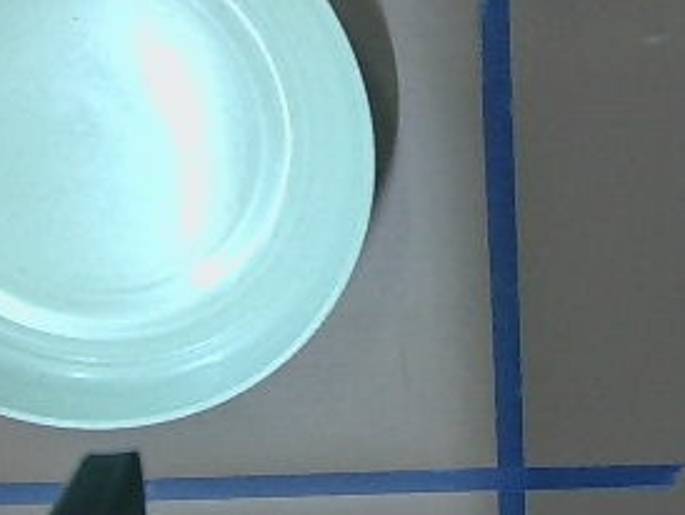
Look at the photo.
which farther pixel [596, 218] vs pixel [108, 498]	pixel [596, 218]
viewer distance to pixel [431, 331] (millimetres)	412
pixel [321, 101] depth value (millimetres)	367
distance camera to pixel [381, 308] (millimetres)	410
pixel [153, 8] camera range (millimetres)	368
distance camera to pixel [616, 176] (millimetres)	383
